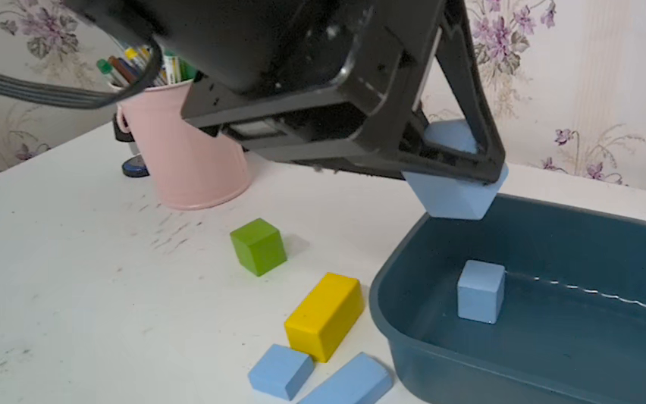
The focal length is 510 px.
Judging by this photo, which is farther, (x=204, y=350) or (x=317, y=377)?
(x=204, y=350)

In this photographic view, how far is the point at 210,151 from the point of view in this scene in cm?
56.0

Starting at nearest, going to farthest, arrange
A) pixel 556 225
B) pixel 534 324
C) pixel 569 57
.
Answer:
1. pixel 534 324
2. pixel 556 225
3. pixel 569 57

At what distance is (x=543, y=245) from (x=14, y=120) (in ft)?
2.216

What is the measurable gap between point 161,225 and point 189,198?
36 mm

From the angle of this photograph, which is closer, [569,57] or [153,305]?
[153,305]

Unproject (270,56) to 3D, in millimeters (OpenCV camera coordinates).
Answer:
(-12, -36, 156)

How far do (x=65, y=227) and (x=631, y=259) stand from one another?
1.731 ft

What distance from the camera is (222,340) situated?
15.99 inches

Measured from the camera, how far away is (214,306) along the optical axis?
0.442 m

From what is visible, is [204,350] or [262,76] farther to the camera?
[204,350]

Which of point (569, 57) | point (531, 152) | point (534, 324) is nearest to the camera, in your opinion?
point (534, 324)

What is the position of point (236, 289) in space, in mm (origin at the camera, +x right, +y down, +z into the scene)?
(-66, 70, 455)

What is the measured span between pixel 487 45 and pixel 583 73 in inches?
4.43

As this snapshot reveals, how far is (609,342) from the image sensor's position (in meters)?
0.320

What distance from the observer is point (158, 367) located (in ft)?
1.302

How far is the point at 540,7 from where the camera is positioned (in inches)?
20.40

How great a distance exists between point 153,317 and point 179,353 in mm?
50

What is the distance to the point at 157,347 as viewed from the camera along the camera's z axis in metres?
0.413

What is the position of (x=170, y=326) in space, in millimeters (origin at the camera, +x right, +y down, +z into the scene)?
(-110, 91, 430)

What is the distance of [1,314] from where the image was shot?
0.480 metres

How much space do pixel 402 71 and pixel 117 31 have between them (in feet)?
0.229

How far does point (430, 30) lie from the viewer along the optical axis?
0.484ft
